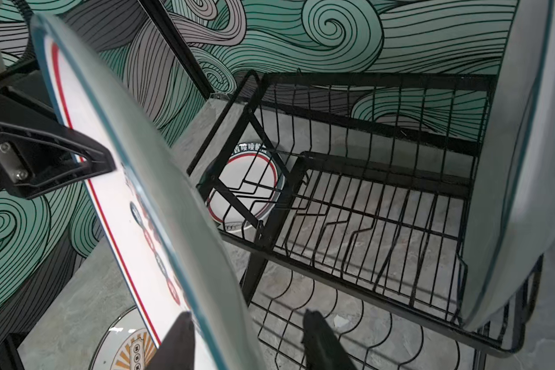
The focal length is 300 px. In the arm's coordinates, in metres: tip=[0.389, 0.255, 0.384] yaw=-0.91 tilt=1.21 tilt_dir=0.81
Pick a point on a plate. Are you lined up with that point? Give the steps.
Plate: at (533, 155)
Spot straight below the gripper: (245, 328)
Error right in the picture: about 0.103 m
Error up in the picture: about 0.046 m
Picture right, in the arm's axes = (cos(yaw), sin(yaw)) = (cos(-0.91), sin(-0.91)) = (0.614, -0.790)
Picture up, in the arm's axes = (-sin(yaw), cos(yaw)) = (0.790, 0.614)
Move = error right * picture right + error up * picture up = 0.103 * (0.614, -0.790) + 0.046 * (0.790, 0.614) = (0.100, -0.053) m
New position = tip + move = (0.389, 0.255) + (0.100, -0.053) = (0.489, 0.202) m
Length of the move = sqrt(0.100^2 + (-0.053)^2) = 0.113 m
Lined up (within 0.02 m)? 0.113 >= 0.02, so no
